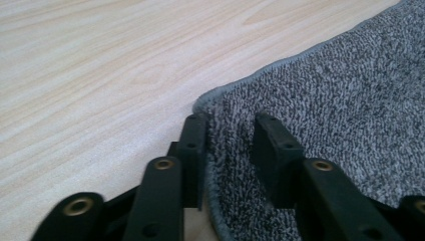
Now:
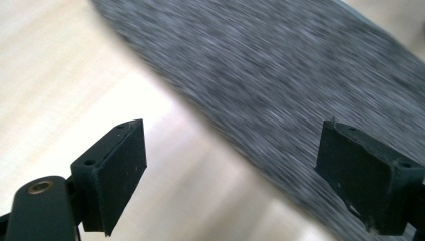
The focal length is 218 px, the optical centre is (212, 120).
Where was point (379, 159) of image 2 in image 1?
on the gripper
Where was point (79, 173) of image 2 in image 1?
on the gripper
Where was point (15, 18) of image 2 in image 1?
[183, 41]
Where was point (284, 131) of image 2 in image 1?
moved
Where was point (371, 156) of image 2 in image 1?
on the gripper
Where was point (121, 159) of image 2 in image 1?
on the gripper
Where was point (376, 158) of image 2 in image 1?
on the gripper
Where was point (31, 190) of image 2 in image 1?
on the gripper
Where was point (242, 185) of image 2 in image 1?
out of view
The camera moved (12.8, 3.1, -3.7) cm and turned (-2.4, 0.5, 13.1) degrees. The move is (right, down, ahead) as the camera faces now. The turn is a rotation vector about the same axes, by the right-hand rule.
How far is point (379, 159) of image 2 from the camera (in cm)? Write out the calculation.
Match in image 1: it moves with the camera, so can't triangulate
Depth ~ 6.5 cm
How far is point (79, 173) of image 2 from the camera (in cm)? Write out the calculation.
Match in image 1: it moves with the camera, so can't triangulate
Depth ~ 6.2 cm
